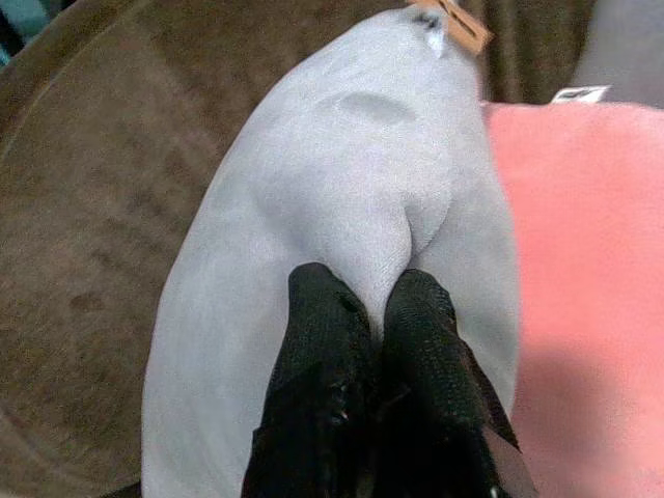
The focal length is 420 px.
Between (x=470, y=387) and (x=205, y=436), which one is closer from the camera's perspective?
(x=470, y=387)

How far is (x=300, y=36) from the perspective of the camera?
0.389m

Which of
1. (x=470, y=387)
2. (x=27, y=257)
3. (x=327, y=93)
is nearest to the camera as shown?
(x=470, y=387)

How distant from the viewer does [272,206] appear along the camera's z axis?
0.128 m

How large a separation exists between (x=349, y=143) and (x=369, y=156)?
0.010 m

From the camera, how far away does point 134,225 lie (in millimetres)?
366

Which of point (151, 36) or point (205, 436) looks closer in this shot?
point (205, 436)

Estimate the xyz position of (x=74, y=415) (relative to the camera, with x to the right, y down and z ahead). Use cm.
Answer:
(-21.2, 14.1, 34.4)

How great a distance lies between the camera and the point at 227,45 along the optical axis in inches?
14.99

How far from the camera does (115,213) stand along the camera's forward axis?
358mm

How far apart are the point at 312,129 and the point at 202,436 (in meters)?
0.104

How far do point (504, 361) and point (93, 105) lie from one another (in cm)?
37.7

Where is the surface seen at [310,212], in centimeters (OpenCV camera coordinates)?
(-0.5, -0.8, 10.6)

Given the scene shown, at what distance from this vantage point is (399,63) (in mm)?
163

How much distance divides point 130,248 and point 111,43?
0.178m

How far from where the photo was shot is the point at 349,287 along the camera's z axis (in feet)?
0.272

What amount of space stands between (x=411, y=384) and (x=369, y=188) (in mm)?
50

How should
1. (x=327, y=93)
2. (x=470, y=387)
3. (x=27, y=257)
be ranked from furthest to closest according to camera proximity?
(x=27, y=257) → (x=327, y=93) → (x=470, y=387)

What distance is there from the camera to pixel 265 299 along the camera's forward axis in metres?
0.119

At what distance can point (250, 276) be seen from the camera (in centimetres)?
12.5

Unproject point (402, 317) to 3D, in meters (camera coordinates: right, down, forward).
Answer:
(0.012, 0.013, 0.074)

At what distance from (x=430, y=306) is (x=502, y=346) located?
49 millimetres

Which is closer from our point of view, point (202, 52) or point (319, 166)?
point (319, 166)
